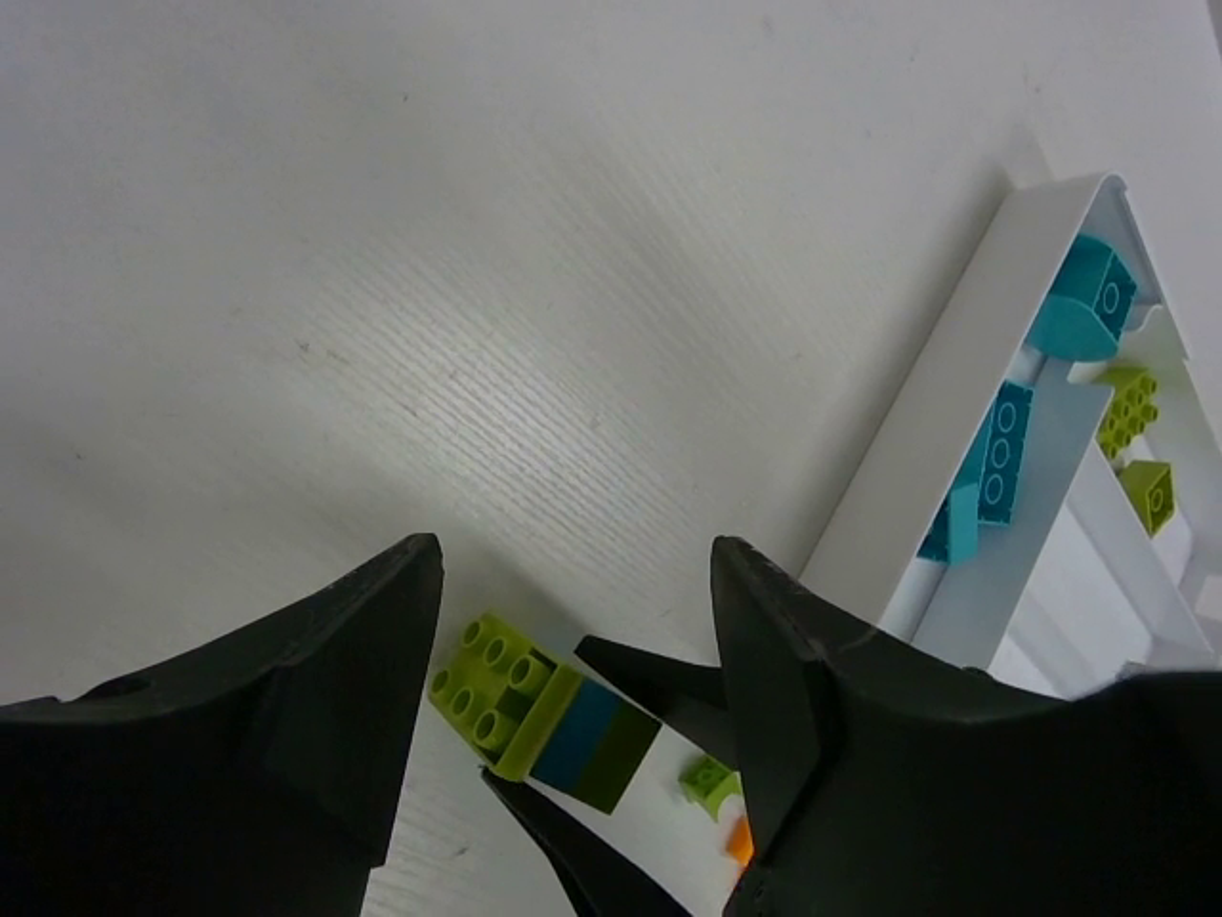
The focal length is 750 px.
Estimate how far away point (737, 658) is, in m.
0.122
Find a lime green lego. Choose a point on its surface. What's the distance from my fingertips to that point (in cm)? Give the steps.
Where the fingertips would meet: at (585, 550), depth ≈ 14.9 cm
Lime green lego: at (503, 692), depth ≈ 19.8 cm
Forward = object depth - fingertip depth = 19.8 - 14.9 = 4.9 cm
Right of the fingertips ≈ -2.4 cm
Down from the fingertips ≈ 4.3 cm
Straight-line distance = sqrt(forward^2 + right^2 + down^2) = sqrt(4.9^2 + (-2.4)^2 + 4.3^2) = 6.9 cm
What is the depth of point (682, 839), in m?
0.284
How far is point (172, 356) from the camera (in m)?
0.174
